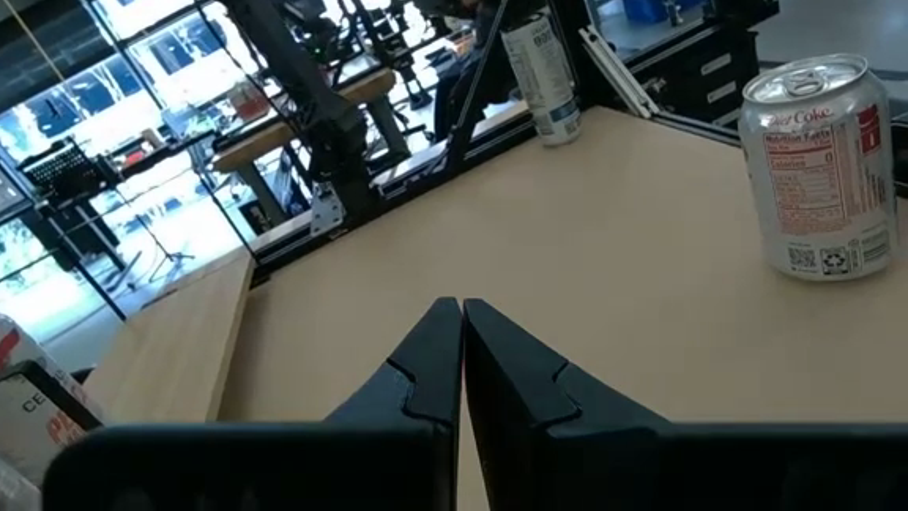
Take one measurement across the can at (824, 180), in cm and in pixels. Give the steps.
Physical span ≈ 13.2 cm
Endpoints: (804, 61), (841, 280)
Apparent span = √((841 - 804)² + (280 - 61)²) = 222 px
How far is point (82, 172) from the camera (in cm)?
327.1
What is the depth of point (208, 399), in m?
0.439
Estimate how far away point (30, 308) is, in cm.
339.6
